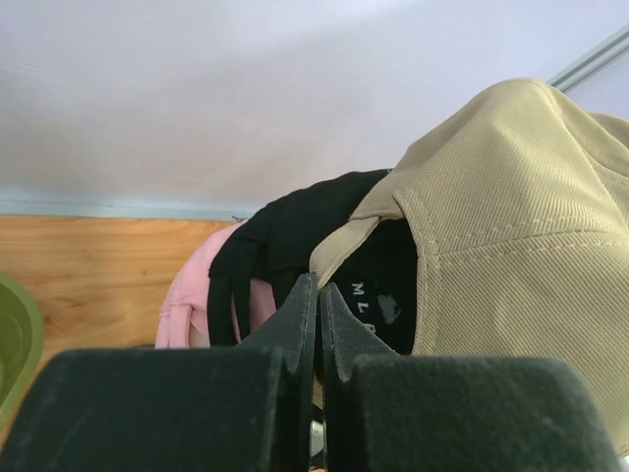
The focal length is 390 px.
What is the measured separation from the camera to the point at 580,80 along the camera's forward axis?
688mm

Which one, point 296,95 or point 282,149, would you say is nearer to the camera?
point 296,95

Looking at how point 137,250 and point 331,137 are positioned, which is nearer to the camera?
point 137,250

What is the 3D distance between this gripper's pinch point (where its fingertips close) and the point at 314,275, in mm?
5

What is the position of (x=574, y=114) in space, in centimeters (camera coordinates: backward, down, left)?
(-16.4, -5.4, -11.0)

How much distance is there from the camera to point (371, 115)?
0.641m

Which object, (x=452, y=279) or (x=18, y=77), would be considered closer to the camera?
(x=452, y=279)

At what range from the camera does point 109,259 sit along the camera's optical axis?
1.908ft

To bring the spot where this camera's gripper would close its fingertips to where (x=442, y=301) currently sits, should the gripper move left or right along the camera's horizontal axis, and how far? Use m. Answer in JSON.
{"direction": "right", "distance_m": 0.046}

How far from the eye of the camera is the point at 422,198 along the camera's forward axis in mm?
151

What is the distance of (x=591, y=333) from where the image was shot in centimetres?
12.6

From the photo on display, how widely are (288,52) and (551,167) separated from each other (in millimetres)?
404

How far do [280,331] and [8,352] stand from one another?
0.475 metres

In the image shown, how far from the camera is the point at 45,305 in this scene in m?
0.502

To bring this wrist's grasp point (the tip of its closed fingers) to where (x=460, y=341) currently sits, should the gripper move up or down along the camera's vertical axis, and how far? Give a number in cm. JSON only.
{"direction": "down", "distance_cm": 1.8}

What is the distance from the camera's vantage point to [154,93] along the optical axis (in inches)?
18.00

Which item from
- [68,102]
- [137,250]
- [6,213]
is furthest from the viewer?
[137,250]

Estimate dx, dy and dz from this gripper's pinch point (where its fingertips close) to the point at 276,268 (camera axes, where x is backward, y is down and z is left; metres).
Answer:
(-0.043, -0.004, 0.021)

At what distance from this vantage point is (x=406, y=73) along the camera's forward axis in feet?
1.877

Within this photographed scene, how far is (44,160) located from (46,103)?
0.347 ft

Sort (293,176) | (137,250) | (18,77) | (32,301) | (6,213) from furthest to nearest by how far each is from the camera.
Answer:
(293,176), (137,250), (6,213), (18,77), (32,301)

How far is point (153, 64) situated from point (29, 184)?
0.886 ft

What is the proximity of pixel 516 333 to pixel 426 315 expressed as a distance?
0.031 metres

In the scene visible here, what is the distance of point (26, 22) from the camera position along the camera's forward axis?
0.341 meters

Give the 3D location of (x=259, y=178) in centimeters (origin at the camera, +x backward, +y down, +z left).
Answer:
(-70.9, -11.2, 11.2)

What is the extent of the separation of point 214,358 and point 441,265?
0.120 meters

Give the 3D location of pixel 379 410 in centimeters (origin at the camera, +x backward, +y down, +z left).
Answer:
(-3.1, 1.4, -0.5)
